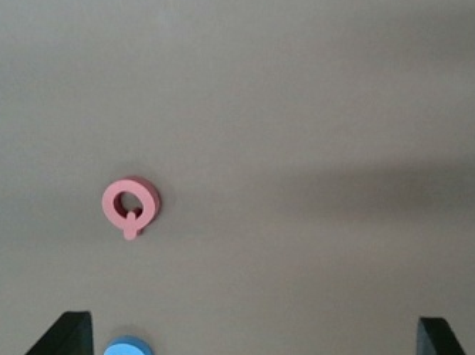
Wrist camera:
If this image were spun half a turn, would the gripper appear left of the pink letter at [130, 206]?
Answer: Yes.
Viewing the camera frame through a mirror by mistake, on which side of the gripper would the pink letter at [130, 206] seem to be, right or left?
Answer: Right.
